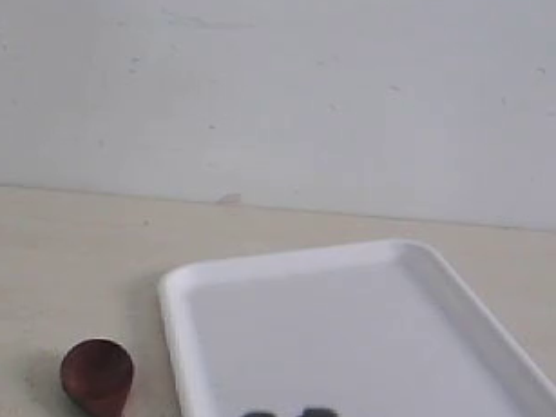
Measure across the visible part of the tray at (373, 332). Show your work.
Physical size ≈ 20.1 cm
Edge pixels: (181, 404), (532, 362)
Apparent size = √((532 - 181)² + (404 - 362)²) = 354 px
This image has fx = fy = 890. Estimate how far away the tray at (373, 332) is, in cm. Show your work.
Distance = focal length · physical size / apparent size = 890 · 20.1 / 354 = 50.5 cm
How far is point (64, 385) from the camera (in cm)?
49.2
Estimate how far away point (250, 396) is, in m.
0.500
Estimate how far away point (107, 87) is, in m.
0.718
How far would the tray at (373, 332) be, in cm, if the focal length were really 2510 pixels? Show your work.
Distance = focal length · physical size / apparent size = 2510 · 20.1 / 354 = 142.5 cm
